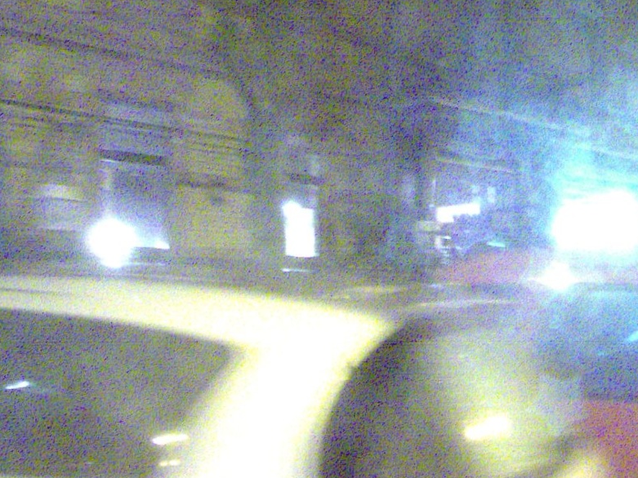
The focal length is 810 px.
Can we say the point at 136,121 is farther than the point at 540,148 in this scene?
No

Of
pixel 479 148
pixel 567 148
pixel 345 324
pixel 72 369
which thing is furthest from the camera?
pixel 567 148

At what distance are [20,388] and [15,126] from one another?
960cm

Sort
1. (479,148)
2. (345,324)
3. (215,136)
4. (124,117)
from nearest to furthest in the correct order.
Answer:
1. (345,324)
2. (124,117)
3. (215,136)
4. (479,148)

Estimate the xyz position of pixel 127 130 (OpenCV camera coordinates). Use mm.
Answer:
(-2507, -1380, 11804)

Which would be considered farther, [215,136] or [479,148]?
[479,148]

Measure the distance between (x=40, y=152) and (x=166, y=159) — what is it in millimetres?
1661

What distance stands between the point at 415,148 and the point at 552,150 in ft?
11.7

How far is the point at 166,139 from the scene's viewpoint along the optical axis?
12.2 m

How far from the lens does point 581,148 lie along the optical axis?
16225mm

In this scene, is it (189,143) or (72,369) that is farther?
(189,143)

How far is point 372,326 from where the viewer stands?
6.07 ft

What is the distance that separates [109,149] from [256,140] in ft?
17.9

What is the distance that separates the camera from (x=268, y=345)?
1866mm

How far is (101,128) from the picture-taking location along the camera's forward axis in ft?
40.1

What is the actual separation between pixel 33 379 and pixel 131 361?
27cm

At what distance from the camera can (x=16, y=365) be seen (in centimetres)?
220

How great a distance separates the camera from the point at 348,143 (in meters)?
13.5

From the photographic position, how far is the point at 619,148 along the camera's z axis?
54.2ft

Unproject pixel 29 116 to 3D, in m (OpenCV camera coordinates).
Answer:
(-3.55, -1.44, 11.14)

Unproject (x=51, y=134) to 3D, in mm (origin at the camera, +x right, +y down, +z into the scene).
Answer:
(-3332, -1259, 11309)

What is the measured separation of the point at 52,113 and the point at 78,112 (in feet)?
3.45

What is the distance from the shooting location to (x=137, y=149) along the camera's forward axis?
14.5 metres
